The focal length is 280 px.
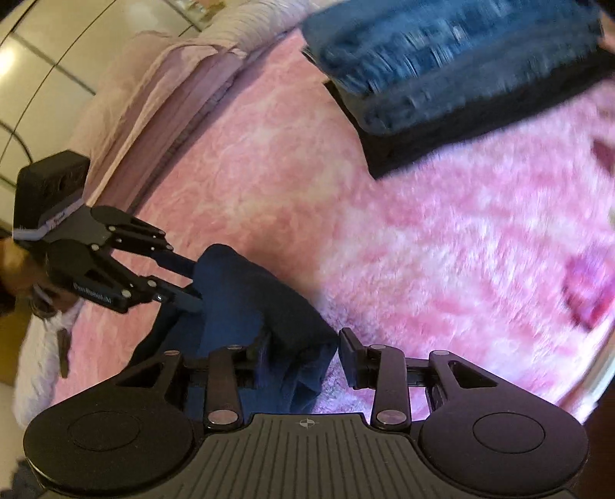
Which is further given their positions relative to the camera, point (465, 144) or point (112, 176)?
point (112, 176)

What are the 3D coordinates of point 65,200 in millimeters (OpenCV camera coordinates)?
(-219, -58, 197)

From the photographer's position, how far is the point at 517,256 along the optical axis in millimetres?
150

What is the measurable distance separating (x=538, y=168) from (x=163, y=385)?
0.258 meters

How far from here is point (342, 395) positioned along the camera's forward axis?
0.600ft

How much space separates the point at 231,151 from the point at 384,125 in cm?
30.6

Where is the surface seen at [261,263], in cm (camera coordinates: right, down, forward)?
(-3.8, 0.0, 29.0)

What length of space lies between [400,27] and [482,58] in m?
0.071

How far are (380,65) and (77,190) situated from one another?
290mm

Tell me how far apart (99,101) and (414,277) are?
0.816 m

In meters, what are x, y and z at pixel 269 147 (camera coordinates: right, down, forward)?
(-0.043, -0.162, 0.380)

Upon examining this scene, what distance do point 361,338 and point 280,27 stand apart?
29.26 inches

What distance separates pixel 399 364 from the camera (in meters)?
0.081

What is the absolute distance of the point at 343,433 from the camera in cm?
5.3

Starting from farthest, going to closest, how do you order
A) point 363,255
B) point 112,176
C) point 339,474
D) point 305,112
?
1. point 112,176
2. point 305,112
3. point 363,255
4. point 339,474

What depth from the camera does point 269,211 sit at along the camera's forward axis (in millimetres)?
319

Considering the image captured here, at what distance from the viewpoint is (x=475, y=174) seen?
189 mm

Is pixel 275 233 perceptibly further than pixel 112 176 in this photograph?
No

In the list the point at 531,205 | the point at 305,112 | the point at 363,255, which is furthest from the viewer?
the point at 305,112

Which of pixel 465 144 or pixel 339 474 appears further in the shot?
pixel 465 144

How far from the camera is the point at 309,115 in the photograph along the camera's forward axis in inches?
14.01

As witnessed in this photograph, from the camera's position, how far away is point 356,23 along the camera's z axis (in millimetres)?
160

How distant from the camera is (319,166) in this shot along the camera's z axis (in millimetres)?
301
